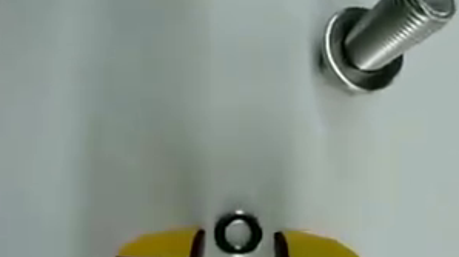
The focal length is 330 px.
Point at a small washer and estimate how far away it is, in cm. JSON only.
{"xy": [237, 234], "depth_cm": 12.5}
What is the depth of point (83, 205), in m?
0.13
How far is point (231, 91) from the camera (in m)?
0.14
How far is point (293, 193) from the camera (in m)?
0.13
